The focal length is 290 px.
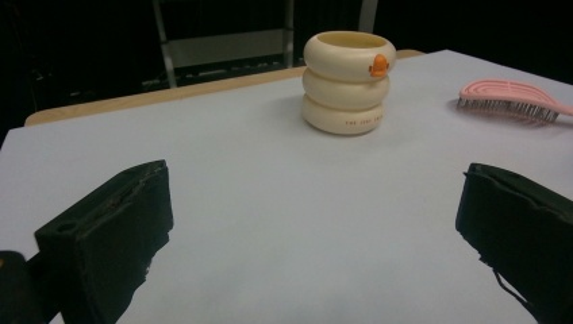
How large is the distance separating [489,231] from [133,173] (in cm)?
9.7

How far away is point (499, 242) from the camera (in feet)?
0.245

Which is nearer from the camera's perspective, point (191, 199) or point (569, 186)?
point (191, 199)

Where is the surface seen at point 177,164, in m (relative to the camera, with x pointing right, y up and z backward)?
(-0.108, -0.002, -0.294)

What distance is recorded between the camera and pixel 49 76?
4.757 ft

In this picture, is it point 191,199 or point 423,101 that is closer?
point 191,199

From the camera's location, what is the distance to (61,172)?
278mm

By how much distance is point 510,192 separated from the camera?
2.79 inches

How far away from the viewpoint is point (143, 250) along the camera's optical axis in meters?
0.074

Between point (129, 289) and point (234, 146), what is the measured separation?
25.9cm

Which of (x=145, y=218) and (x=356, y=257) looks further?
(x=356, y=257)

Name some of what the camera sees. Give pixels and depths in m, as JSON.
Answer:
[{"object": "brush", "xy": [515, 97], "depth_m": 0.372}]

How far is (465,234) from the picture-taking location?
0.086 metres

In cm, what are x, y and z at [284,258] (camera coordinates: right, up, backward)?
(0.0, -6.9, -20.8)

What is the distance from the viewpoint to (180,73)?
1689 mm

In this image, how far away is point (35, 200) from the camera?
24.7cm

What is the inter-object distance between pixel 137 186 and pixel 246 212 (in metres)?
0.173

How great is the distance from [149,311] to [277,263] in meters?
0.084
